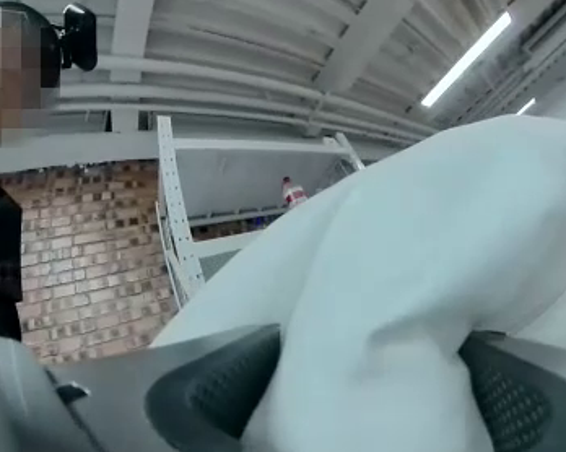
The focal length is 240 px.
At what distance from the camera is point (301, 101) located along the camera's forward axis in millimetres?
2238

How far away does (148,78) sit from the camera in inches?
64.65

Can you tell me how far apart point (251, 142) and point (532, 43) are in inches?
164.12

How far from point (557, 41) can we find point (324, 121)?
3.83 meters

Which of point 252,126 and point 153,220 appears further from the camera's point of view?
point 252,126

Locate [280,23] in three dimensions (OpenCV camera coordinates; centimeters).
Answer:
(-11.6, -152.1, 157.9)

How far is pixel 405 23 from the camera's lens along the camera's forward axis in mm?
1723

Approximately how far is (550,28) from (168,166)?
470.4cm

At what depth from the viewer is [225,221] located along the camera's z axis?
1566 millimetres

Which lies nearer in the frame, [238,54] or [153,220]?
[153,220]

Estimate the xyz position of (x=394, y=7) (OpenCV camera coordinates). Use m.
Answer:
(0.713, -1.658, 1.312)

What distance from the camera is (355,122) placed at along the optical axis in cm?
225.0

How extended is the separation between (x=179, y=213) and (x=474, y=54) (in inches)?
99.35

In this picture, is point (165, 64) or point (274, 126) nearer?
point (165, 64)

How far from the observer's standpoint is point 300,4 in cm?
145.6

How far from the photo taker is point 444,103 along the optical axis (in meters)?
2.54

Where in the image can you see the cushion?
(410, 337)

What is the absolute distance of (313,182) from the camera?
1.57 metres
